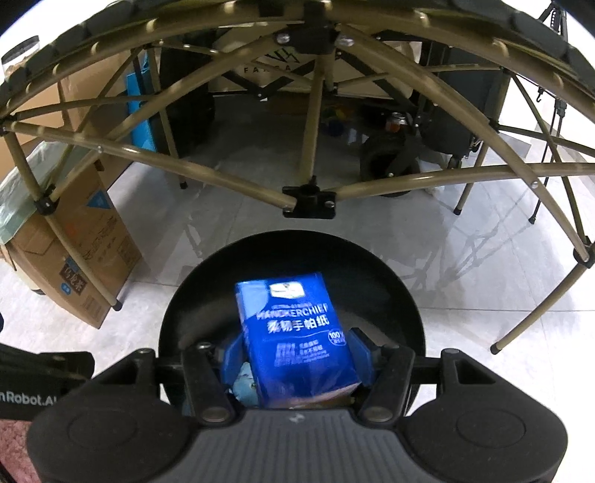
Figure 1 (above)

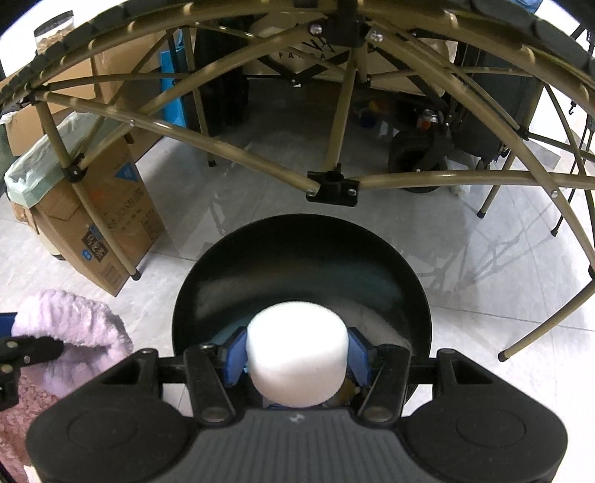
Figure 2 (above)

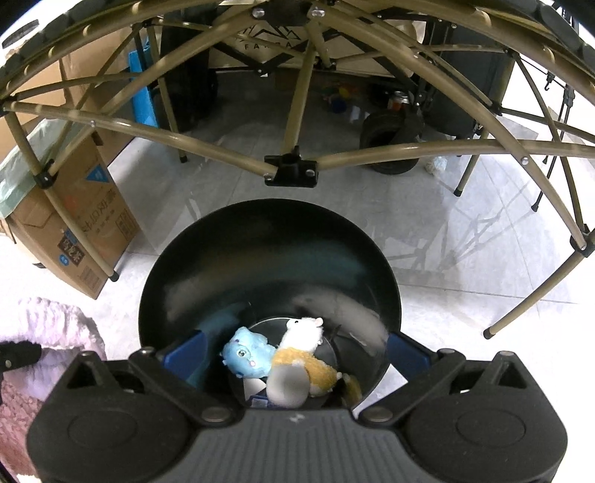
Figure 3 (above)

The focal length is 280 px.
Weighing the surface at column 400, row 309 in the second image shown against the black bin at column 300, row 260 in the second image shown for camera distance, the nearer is the surface at column 400, row 309 in the second image shown.
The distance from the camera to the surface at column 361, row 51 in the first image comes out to 12 cm.
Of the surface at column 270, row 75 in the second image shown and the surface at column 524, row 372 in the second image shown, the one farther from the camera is the surface at column 270, row 75 in the second image shown.
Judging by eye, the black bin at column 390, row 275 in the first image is 24 cm from the camera.
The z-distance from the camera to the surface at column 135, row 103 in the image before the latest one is 68 cm.
